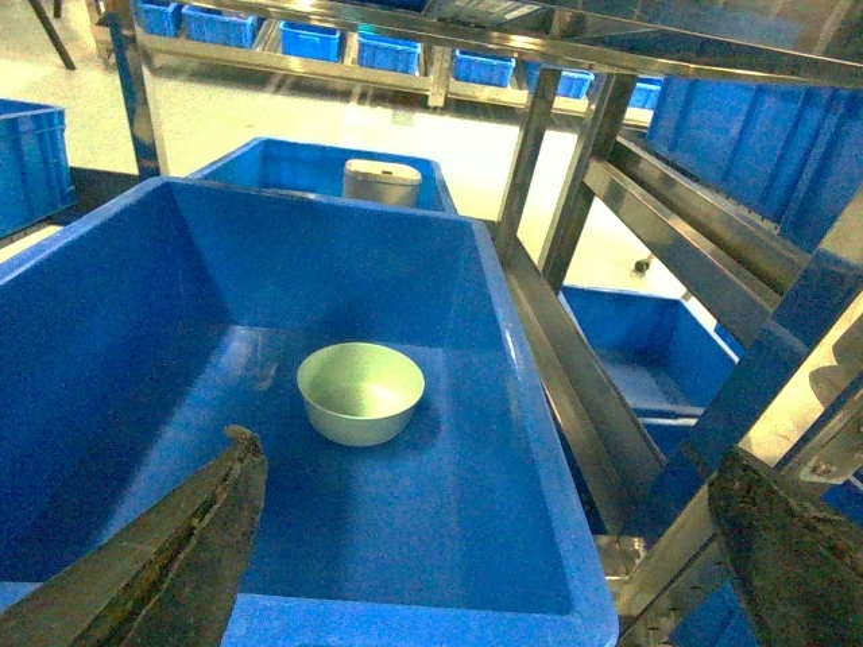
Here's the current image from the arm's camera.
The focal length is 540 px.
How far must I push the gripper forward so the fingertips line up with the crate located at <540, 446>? 143 mm
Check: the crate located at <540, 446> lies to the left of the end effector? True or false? false
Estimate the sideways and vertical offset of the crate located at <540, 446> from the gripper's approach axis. 40 mm right, 125 mm down
